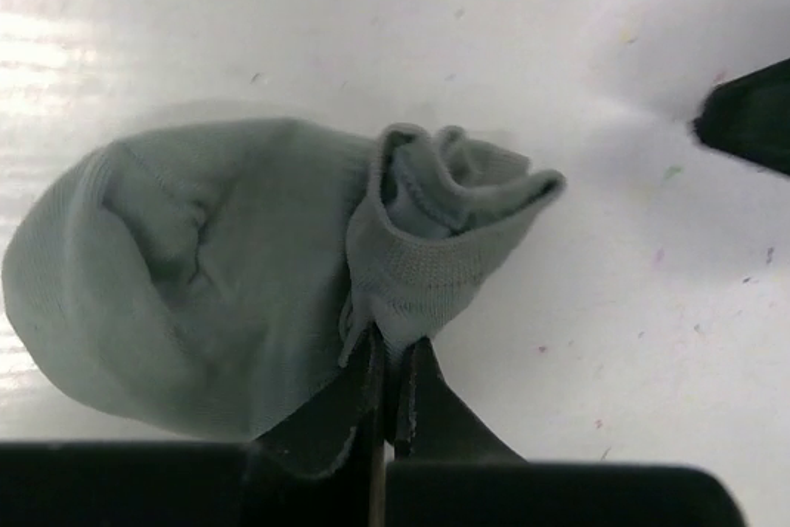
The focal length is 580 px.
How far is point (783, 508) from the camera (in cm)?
27.7
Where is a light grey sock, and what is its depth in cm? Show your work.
Location: (176, 273)
Endpoints: (3, 279), (482, 279)
Apparent size = 482 - 3 = 479 px
Actual size ≈ 10.0 cm
Distance = focal length × actual size / apparent size = 580 × 10.0 / 479 = 12.1 cm
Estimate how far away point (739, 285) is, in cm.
23.2
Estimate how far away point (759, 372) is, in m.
0.249
